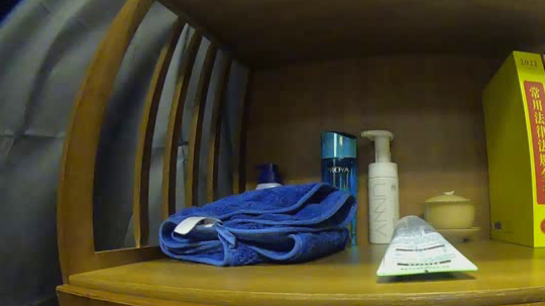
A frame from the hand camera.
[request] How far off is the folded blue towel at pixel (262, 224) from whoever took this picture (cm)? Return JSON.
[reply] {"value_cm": 28.7}
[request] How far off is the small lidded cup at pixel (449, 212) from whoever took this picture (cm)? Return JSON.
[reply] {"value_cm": 36.7}
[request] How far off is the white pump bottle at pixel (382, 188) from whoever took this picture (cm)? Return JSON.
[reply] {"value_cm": 44.4}
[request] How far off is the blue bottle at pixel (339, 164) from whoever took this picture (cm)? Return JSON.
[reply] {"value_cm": 45.9}
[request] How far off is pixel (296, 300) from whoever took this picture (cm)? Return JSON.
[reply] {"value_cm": 14.8}
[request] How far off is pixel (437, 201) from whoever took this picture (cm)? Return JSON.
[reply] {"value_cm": 37.7}
